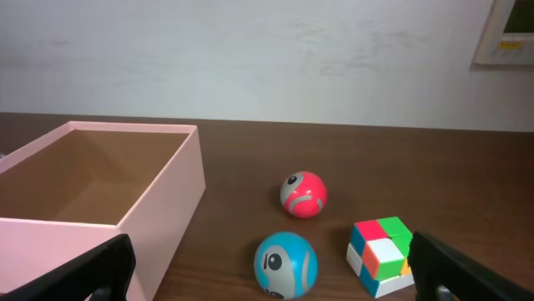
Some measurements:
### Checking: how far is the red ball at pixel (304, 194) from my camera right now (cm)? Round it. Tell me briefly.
Looking through the camera, the red ball at pixel (304, 194) is about 33 cm away.

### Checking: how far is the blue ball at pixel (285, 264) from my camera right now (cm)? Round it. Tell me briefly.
Looking through the camera, the blue ball at pixel (285, 264) is about 23 cm away.

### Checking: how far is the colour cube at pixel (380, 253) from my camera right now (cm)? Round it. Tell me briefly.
Looking through the camera, the colour cube at pixel (380, 253) is about 24 cm away.

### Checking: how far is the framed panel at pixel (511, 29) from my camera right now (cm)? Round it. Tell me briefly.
Looking through the camera, the framed panel at pixel (511, 29) is about 48 cm away.

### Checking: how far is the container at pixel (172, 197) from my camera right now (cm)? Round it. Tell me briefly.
Looking through the camera, the container at pixel (172, 197) is about 29 cm away.

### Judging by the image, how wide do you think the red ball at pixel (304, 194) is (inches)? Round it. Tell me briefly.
The true width of the red ball at pixel (304, 194) is 2 in.

